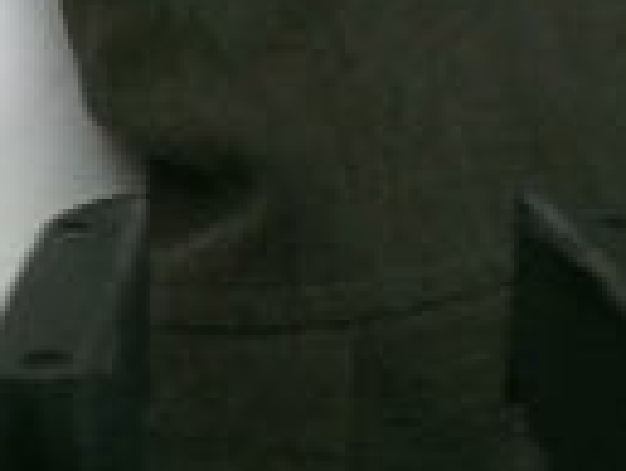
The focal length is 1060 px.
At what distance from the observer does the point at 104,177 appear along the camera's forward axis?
0.570ft

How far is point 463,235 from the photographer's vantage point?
0.178 meters

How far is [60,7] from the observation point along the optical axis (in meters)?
0.179

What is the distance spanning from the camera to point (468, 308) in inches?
6.84

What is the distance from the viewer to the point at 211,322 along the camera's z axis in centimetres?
16.2

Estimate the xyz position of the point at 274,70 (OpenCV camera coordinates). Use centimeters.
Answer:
(-0.7, -2.8, 17.6)

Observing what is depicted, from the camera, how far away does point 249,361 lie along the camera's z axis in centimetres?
16.3

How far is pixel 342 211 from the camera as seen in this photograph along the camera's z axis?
173 millimetres

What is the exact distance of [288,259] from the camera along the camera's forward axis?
0.551ft

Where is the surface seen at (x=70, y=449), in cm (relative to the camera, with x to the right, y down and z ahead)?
(-1.7, 1.5, 7.3)

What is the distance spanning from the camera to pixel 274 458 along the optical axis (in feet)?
0.522
